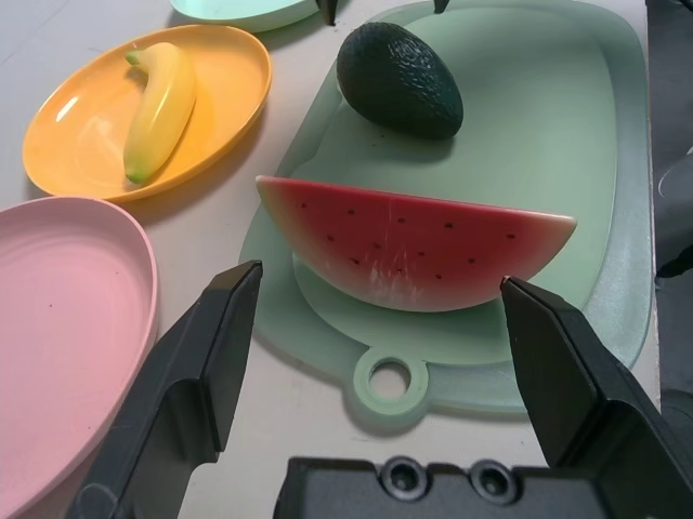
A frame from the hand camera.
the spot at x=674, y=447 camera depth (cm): 6.9
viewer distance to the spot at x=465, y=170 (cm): 26.2
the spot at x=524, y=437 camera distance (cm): 17.8
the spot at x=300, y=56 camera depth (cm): 36.5
